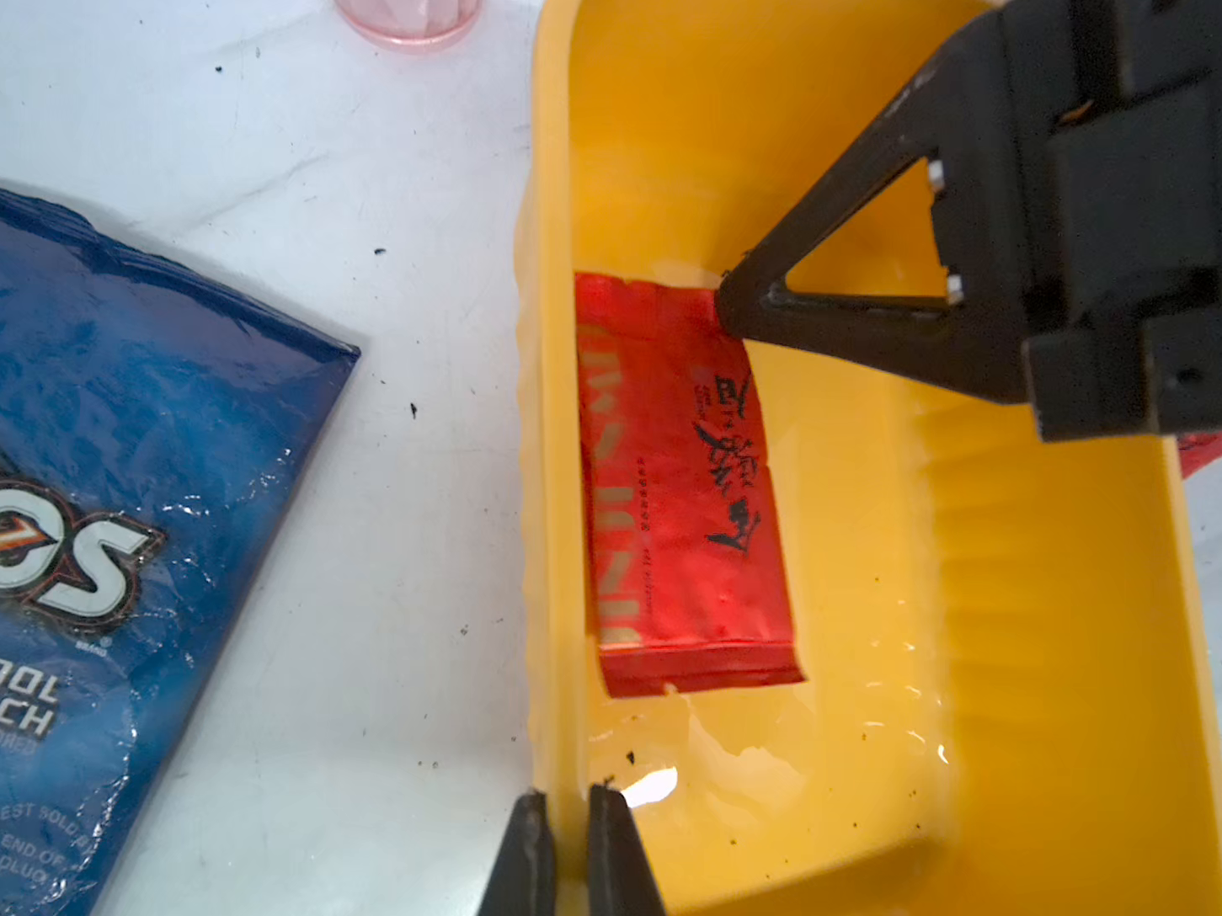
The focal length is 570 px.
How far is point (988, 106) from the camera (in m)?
0.096
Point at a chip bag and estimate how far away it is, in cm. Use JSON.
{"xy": [23, 423], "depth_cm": 14.9}
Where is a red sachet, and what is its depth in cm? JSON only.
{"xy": [685, 560], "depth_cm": 14.2}
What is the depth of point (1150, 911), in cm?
14.3
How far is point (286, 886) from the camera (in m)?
0.153
